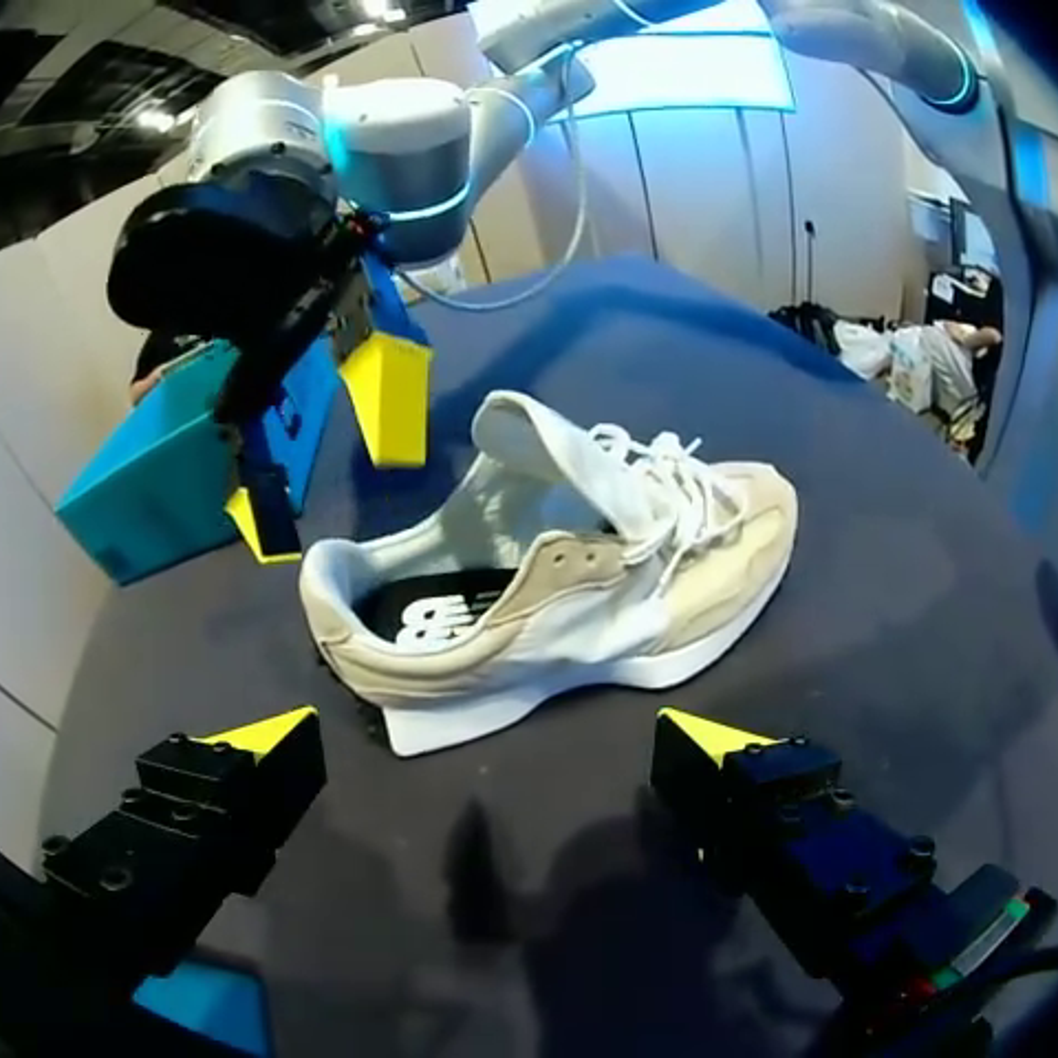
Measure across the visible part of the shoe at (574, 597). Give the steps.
True span ≈ 14.9 cm
Opposite edges: (467, 472), (652, 688)
Apparent span = sqrt((652 - 467)^2 + (688 - 472)^2) = 284 px
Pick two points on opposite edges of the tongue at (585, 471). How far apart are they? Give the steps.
True span ≈ 8.6 cm
Opposite edges: (479, 408), (651, 511)
Apparent span = sqrt((651 - 479)^2 + (511 - 408)^2) = 200 px
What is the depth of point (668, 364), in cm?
47.7
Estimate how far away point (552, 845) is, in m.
0.192
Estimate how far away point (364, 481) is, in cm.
45.6
